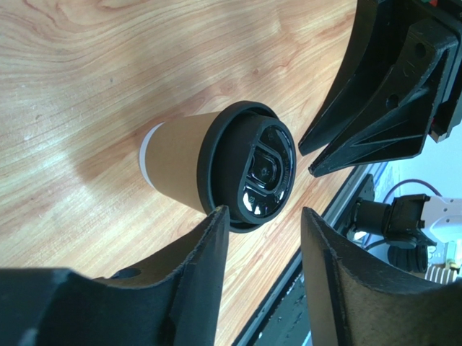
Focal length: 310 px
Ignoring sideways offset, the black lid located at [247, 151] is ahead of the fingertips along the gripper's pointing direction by 4.3 centimeters.
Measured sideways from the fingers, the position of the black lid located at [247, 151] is 1.0 centimeters to the left.
